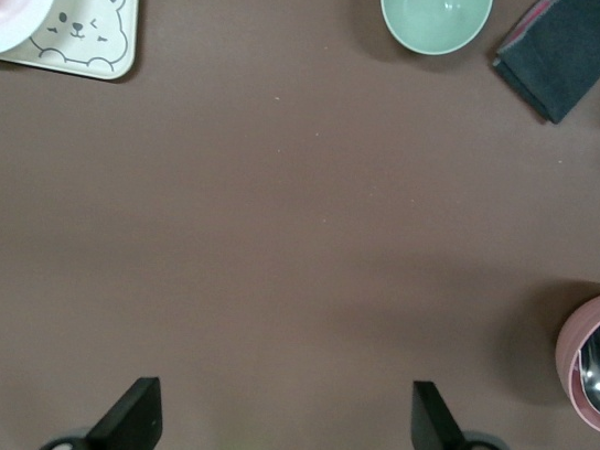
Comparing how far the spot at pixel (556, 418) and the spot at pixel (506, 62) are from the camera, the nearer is the spot at pixel (506, 62).
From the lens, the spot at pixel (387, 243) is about 56.7 centimetres away.
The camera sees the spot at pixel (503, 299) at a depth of 58.0 centimetres.
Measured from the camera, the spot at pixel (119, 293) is 59.3 centimetres away.
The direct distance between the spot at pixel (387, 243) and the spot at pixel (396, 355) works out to 16.9 centimetres.
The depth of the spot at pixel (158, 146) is 54.7 centimetres.
